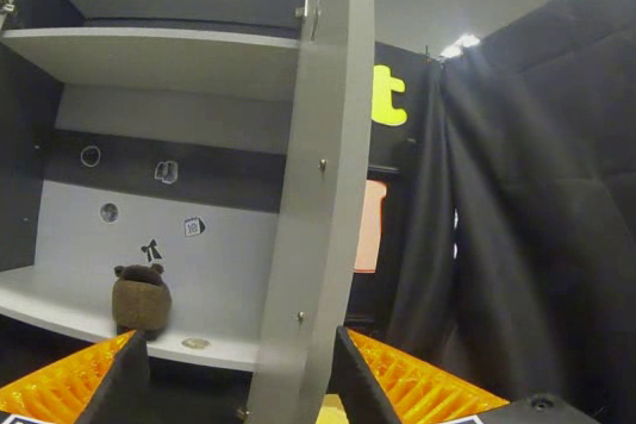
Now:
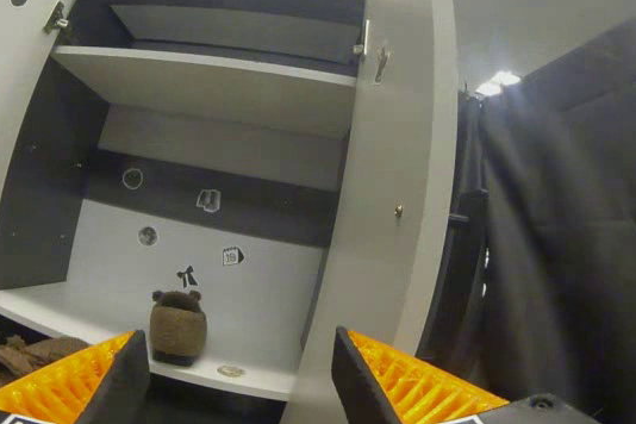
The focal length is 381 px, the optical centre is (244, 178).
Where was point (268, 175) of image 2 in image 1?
[222, 145]
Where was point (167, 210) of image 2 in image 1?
[126, 185]
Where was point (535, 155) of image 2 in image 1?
[498, 115]
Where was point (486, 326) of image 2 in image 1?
[460, 290]
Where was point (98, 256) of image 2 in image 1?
[62, 237]
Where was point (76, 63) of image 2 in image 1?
[25, 46]
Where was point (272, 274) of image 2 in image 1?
[231, 242]
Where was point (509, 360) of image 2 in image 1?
[485, 323]
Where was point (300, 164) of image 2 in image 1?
[252, 130]
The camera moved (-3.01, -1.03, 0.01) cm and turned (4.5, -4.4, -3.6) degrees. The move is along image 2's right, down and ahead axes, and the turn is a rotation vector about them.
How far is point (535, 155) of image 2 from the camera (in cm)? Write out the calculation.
Match in image 1: (498, 115)
Lens distortion: too large to triangulate
Depth ≈ 96.7 cm
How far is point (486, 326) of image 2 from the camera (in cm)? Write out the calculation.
Match in image 1: (460, 290)
Lens distortion: too large to triangulate
Depth ≈ 92.6 cm
